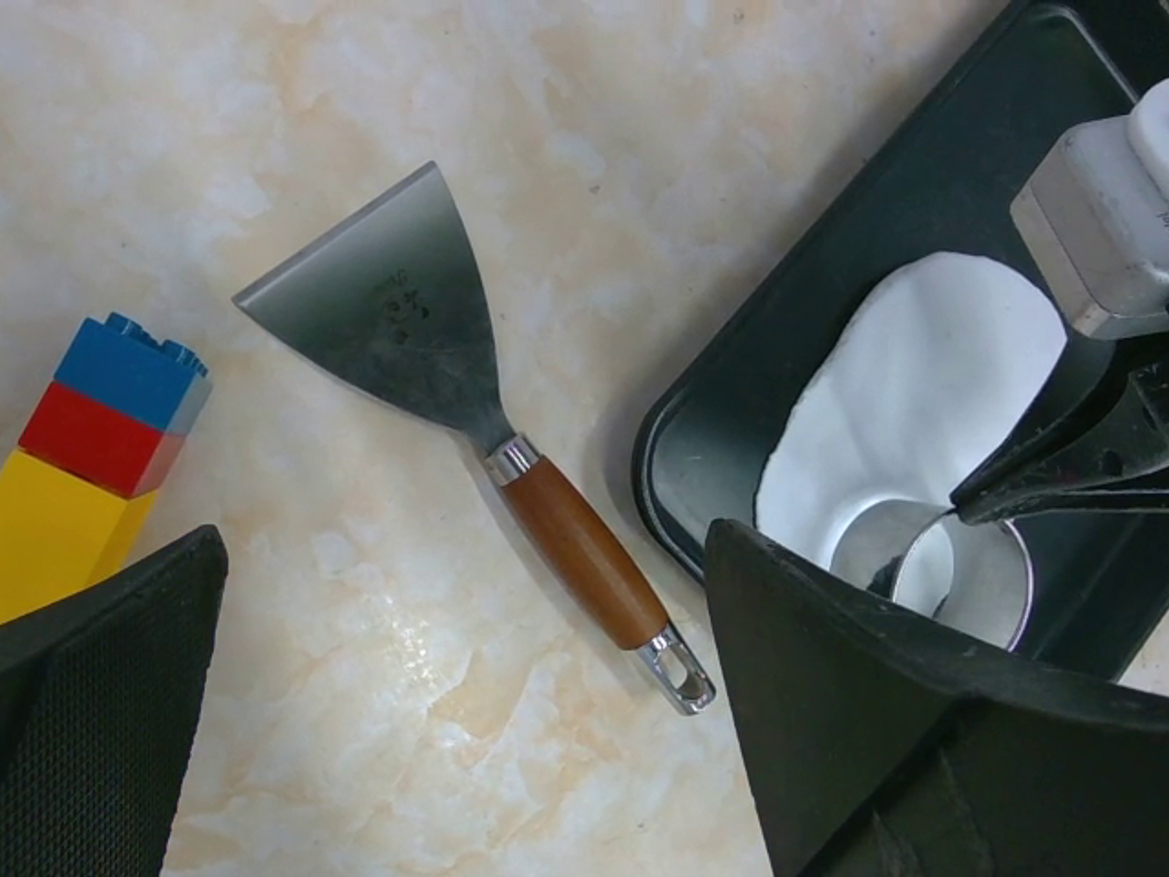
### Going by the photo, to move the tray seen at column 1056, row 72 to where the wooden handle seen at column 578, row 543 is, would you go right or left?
Left.

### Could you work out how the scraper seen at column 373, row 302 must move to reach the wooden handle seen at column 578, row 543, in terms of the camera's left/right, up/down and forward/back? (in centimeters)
Right 7.3 centimeters, down 8.7 centimeters, back 0.5 centimeters.

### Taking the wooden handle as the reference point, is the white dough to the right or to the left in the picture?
Right.

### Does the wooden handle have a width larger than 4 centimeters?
No.

